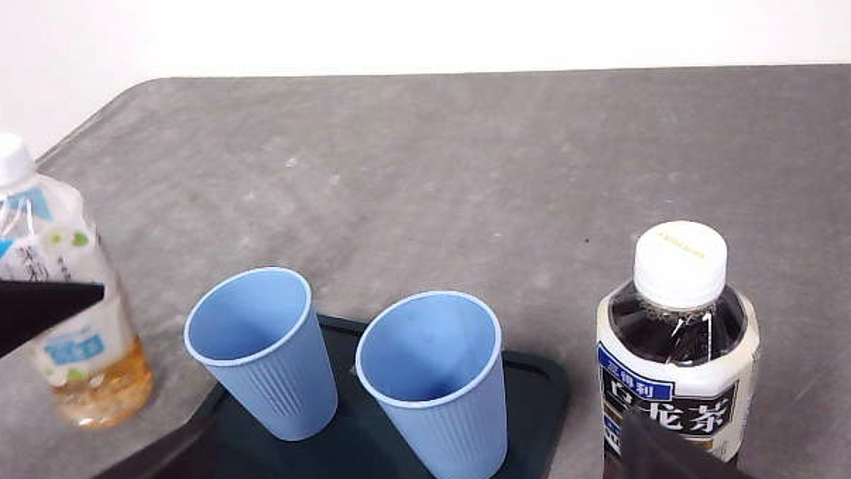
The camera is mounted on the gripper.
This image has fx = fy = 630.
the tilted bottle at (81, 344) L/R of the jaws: Left
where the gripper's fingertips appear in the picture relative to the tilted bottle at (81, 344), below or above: Below
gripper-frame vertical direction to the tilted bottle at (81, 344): Down
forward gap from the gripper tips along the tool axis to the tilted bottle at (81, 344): 28 cm
